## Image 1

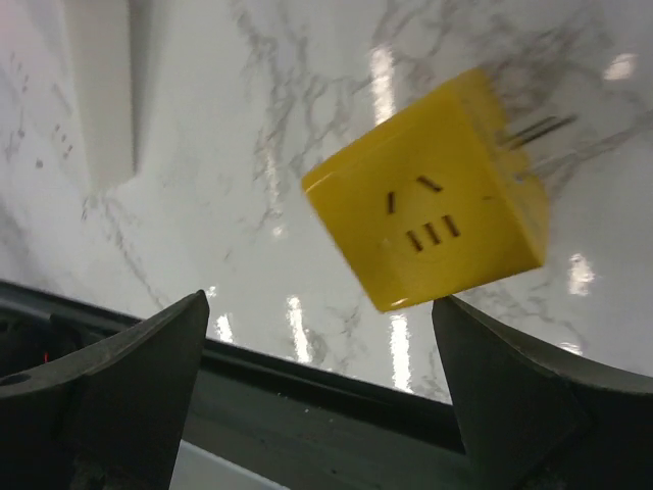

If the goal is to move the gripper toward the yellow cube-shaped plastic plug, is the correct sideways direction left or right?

right

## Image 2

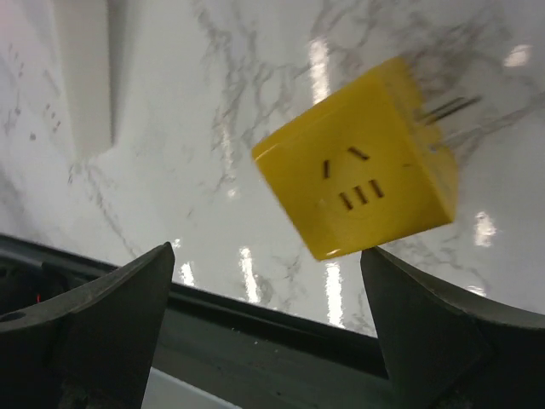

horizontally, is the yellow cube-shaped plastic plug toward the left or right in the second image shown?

right

